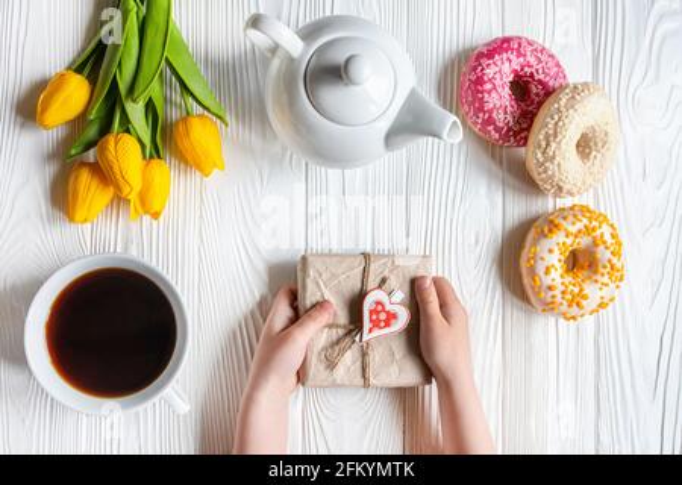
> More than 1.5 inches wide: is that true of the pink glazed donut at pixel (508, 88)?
yep
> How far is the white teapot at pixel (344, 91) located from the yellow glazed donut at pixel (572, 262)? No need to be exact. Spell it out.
ten inches
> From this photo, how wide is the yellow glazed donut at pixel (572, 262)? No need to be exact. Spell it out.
three inches
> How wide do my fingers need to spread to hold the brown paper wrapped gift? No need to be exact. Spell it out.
four inches
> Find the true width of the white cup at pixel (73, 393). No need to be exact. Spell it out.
five inches
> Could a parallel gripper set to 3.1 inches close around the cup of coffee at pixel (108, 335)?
nope
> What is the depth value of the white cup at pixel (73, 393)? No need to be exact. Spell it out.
thirty-two inches
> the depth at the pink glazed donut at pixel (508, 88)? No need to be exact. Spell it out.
thirty-three inches
